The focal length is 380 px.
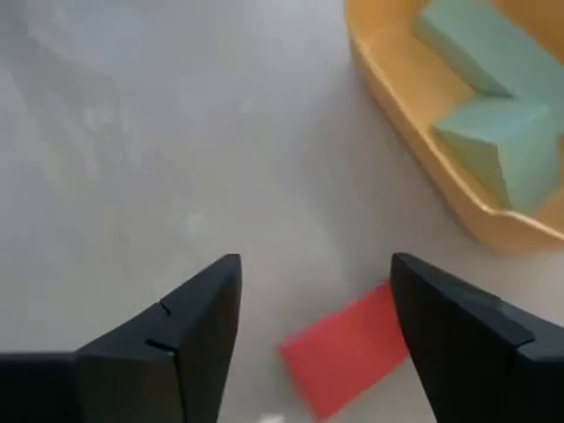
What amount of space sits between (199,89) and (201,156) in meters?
0.041

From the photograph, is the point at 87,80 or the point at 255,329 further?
the point at 87,80

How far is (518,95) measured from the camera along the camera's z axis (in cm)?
16.6

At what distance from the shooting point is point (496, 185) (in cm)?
16.0

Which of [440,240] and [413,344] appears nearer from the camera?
[413,344]

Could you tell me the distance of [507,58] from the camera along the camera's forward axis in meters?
0.172

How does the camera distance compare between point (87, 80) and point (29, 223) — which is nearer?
point (29, 223)

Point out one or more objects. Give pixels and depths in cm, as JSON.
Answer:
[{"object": "red block", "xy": [344, 346], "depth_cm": 14.6}]

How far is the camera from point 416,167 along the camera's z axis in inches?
7.19

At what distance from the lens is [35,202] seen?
20.0cm

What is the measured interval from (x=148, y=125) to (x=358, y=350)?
0.154m

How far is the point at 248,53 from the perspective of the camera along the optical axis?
21.3cm

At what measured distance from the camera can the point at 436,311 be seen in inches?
3.19

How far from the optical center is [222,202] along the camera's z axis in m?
0.188

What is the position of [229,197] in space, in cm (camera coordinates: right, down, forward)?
(-2.6, -0.7, 18.8)

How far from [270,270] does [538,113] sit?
5.32 inches

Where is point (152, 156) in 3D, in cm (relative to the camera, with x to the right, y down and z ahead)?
(-6.8, -2.9, 20.0)

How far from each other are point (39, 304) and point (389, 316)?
162 mm
